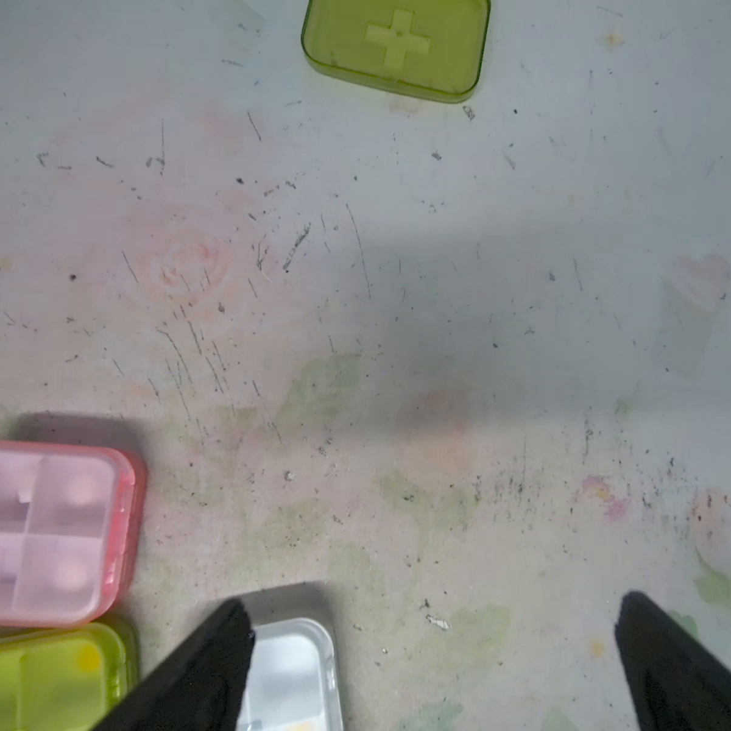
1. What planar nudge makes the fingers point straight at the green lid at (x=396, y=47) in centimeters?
Left: 1.7 cm / up: 14.1 cm
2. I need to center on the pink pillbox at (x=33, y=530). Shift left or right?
Left
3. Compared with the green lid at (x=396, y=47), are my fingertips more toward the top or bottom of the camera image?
Bottom
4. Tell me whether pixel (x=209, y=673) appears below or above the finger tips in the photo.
Below
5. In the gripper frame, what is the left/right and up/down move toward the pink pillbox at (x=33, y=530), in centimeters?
Left: 17.2 cm / down: 4.9 cm
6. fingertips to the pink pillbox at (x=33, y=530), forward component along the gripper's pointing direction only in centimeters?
6.9 cm
